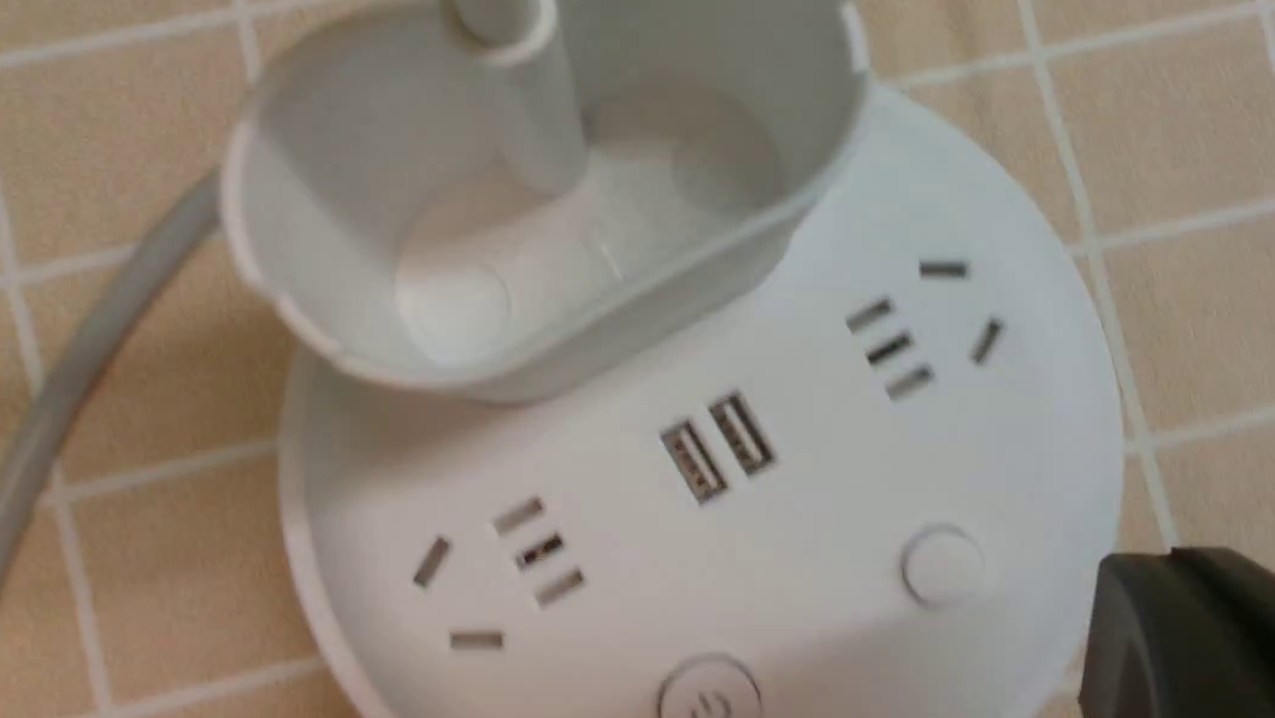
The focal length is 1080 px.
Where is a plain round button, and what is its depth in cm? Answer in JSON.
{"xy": [943, 566], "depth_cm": 16.0}
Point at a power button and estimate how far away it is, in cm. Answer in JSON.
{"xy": [707, 708], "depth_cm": 15.5}
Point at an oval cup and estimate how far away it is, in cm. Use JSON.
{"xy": [527, 180], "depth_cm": 15.9}
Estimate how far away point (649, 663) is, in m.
0.156
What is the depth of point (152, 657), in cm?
17.5
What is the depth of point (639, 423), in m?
0.161
